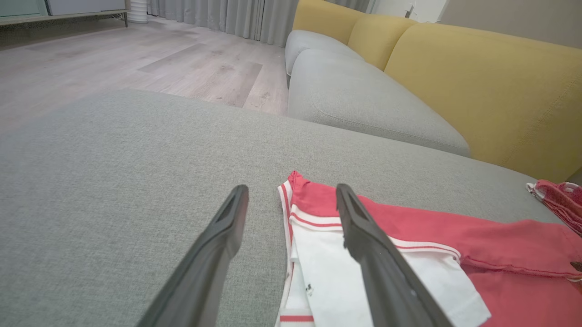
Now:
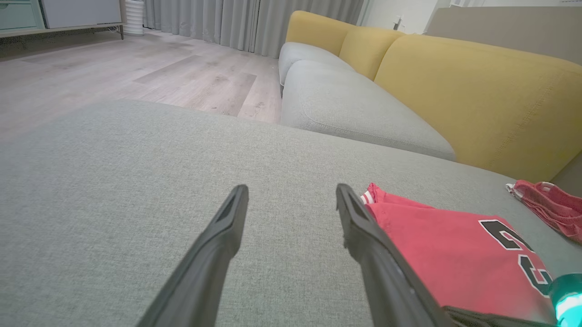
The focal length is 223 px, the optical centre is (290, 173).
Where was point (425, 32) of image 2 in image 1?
[439, 21]
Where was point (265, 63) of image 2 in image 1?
[271, 52]
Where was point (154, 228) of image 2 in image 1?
[159, 231]
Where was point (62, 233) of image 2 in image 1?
[61, 237]
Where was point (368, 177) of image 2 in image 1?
[385, 176]
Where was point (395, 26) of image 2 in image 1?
[407, 14]
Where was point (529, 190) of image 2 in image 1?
[552, 190]
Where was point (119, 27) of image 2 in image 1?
[123, 14]
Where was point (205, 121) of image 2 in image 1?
[212, 113]
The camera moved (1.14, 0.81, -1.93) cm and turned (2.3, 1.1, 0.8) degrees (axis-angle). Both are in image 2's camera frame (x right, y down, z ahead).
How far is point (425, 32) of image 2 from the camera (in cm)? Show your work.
Same point in image 1: (439, 21)
Lens distortion: too large to triangulate
Depth ≈ 157.9 cm
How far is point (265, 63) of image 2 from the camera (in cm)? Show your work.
Same point in image 1: (271, 52)
Lens distortion: small
Without the rotation = (271, 52) rotated by (-2.3, -1.1, -0.8) degrees = (266, 63)
Parallax in x = 266 − 265 = 1 px, too small to triangulate
Depth ≈ 284.8 cm
